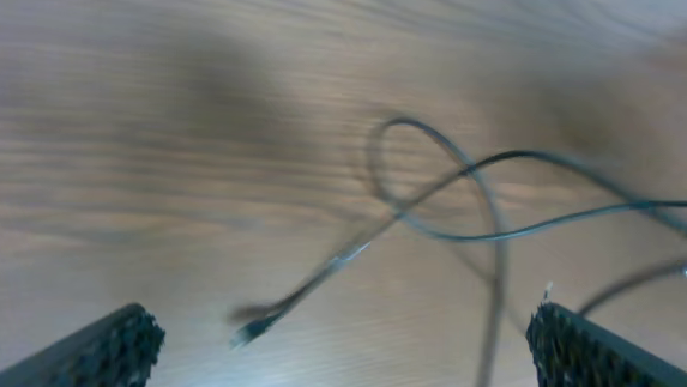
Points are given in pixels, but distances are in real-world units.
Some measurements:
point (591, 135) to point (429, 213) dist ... 26.6 centimetres.
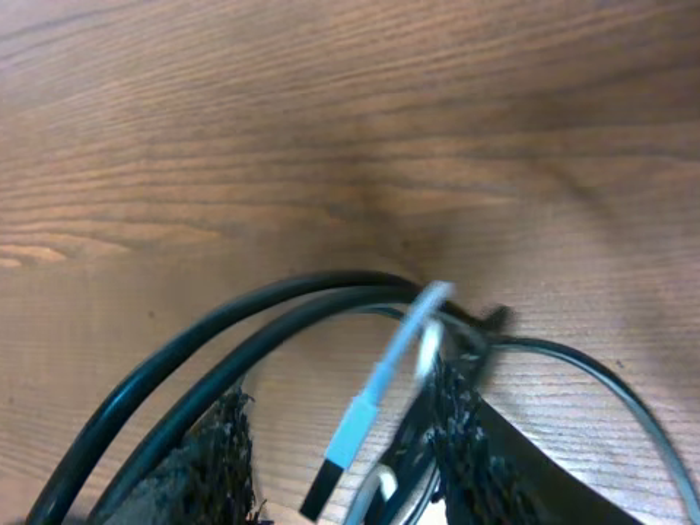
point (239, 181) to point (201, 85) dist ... 8.2 centimetres.
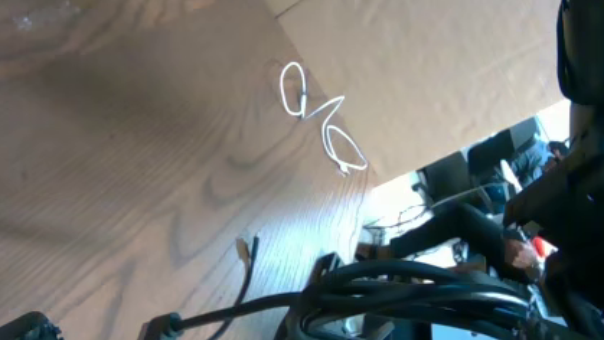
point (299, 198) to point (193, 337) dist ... 30.4 centimetres.
